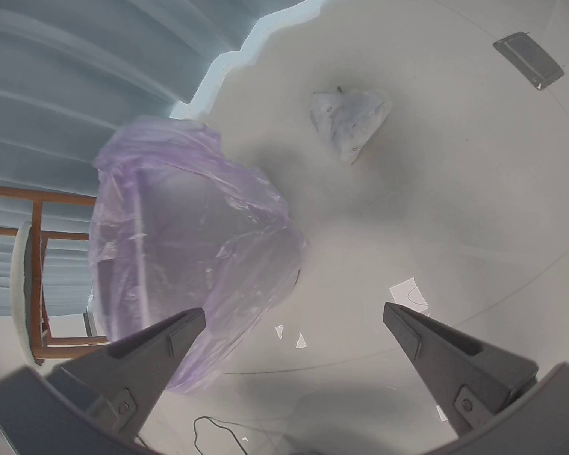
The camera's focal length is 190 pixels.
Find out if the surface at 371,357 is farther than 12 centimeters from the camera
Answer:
Yes
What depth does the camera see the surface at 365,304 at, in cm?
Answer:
25.5 centimeters
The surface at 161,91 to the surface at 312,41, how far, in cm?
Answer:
47.9 centimeters
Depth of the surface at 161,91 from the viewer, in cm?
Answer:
47.3 centimeters
